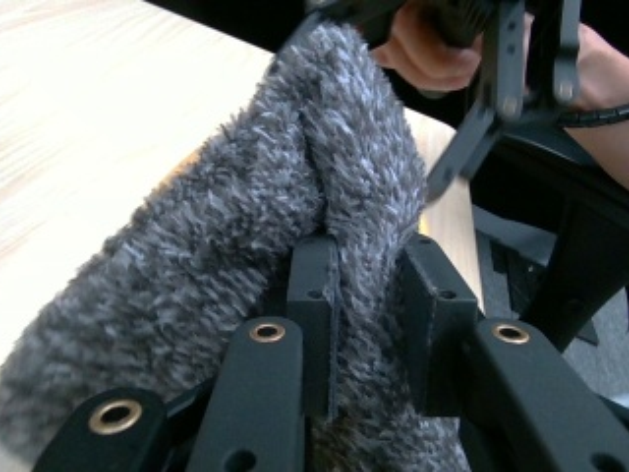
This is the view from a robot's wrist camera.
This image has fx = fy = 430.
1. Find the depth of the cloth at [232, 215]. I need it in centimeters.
9.0 centimeters
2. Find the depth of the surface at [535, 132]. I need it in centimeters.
37.9 centimeters
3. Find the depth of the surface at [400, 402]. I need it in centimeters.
8.6 centimeters
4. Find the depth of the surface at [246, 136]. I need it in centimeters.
9.2 centimeters
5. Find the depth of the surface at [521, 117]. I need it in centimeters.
15.5 centimeters
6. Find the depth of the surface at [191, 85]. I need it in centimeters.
37.4 centimeters
